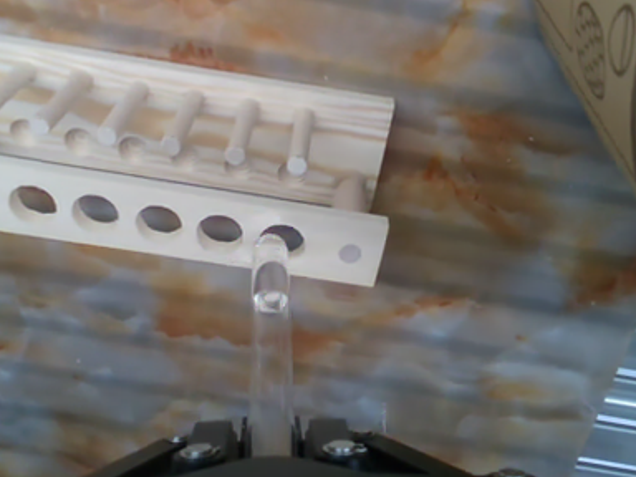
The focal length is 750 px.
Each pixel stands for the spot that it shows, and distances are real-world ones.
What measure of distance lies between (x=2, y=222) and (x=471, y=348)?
0.29 m

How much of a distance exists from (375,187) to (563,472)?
268 millimetres

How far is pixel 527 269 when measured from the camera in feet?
1.48

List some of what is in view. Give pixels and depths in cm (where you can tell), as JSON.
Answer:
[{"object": "wooden rack", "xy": [138, 184], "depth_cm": 33.5}, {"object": "test tube", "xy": [270, 342]}]

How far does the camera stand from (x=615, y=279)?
0.45 metres

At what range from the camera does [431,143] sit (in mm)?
409

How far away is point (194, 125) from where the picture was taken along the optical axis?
393 millimetres

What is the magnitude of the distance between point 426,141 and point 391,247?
70 mm

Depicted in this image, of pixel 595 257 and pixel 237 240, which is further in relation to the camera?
pixel 595 257

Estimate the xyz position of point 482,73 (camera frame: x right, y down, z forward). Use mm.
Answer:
(85, -85, 388)

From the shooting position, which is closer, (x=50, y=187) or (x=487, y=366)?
(x=50, y=187)

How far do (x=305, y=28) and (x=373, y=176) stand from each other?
3.39 inches

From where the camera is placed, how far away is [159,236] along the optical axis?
1.163 ft

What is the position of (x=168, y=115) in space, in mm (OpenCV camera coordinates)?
(-79, -65, 391)

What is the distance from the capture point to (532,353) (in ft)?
1.58

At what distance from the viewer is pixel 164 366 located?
19.55 inches

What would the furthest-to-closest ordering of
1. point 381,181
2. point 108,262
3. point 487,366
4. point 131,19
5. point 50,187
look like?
point 487,366 > point 108,262 > point 381,181 > point 131,19 > point 50,187

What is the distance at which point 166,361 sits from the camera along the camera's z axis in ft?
1.62
